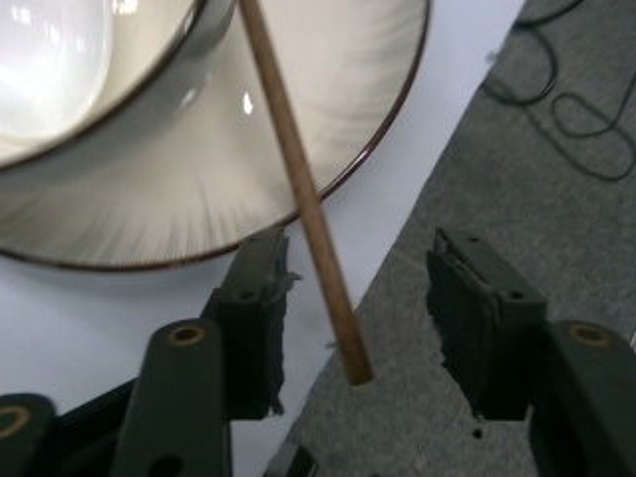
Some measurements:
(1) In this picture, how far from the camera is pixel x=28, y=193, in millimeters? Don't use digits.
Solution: one hundred thirty-one millimetres
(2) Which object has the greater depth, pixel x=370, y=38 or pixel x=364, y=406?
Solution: pixel x=364, y=406
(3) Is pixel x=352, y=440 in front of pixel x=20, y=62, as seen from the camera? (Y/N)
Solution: N
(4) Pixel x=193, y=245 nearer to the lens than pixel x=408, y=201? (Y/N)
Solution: Y
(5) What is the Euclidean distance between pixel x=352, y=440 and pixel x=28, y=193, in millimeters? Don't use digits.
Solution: seven hundred seventy-seven millimetres
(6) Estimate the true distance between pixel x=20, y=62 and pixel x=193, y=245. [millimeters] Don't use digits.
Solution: eighty-four millimetres
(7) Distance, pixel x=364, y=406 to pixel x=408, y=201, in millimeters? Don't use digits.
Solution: seven hundred seventeen millimetres
